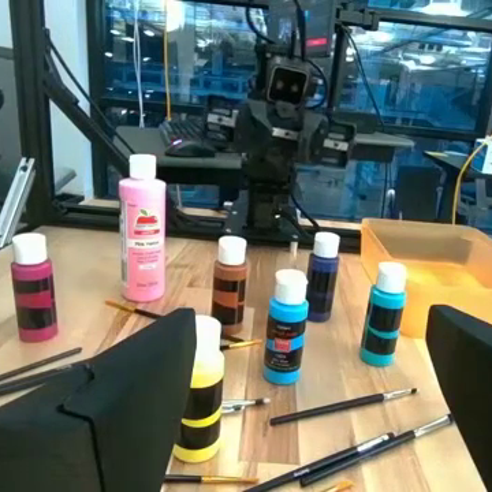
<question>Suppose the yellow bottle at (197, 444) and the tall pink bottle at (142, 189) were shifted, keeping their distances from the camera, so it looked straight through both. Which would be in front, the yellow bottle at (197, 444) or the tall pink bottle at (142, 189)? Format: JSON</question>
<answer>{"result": "the yellow bottle"}</answer>
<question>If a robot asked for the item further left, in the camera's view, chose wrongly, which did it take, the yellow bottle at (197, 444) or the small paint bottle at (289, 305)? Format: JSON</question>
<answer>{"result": "the small paint bottle"}</answer>
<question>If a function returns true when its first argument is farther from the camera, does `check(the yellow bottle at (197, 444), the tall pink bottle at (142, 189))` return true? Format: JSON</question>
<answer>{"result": "no"}</answer>
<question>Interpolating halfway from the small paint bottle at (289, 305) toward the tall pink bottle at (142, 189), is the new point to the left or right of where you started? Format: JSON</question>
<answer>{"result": "left"}</answer>
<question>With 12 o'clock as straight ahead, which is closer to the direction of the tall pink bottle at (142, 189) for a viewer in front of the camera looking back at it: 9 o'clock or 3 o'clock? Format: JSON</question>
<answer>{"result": "3 o'clock"}</answer>
